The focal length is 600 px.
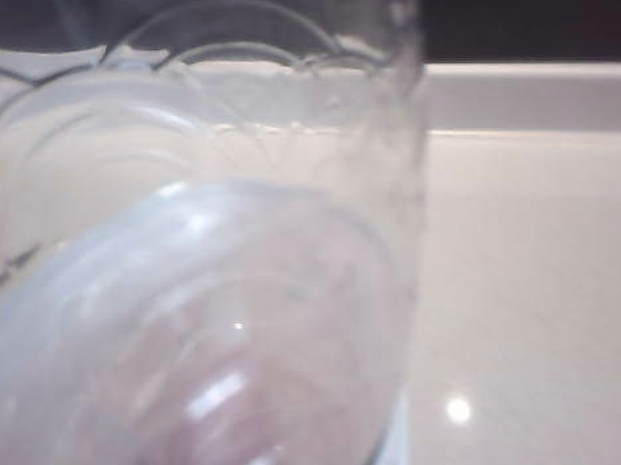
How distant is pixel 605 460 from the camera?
0.734 ft

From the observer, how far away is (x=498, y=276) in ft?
1.073

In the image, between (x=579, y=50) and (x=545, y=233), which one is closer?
(x=545, y=233)

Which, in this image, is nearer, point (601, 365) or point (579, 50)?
point (601, 365)

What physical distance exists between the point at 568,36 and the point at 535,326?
0.904 ft

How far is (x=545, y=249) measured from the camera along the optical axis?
0.347m

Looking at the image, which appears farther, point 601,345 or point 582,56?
point 582,56

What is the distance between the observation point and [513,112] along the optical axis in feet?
1.574

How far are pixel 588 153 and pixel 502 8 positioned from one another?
12.9 centimetres

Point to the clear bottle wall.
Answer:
[177, 304]

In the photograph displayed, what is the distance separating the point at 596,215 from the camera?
1.235 feet

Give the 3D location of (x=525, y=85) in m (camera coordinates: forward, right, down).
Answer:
(0.467, 0.167, -0.115)

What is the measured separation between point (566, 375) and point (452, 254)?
0.105 metres

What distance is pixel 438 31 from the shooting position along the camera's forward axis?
1.564 feet

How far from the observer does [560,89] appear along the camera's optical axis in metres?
0.463

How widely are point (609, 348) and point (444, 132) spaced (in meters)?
0.263

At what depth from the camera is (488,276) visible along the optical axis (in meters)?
0.328

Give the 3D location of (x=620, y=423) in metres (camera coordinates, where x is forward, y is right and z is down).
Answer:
(0.238, 0.122, 0.075)
